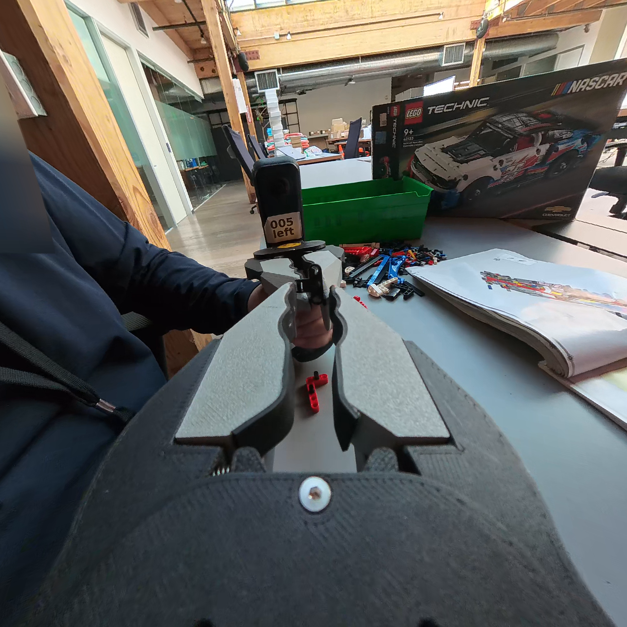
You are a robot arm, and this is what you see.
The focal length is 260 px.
camera range to pixel (95, 429):
22.2 centimeters
pixel (539, 542) range from camera:
4.7 centimeters
depth to pixel (568, 366):
23.4 centimeters
deeper object, pixel (48, 400) vs pixel (223, 15):
pixel (223, 15)
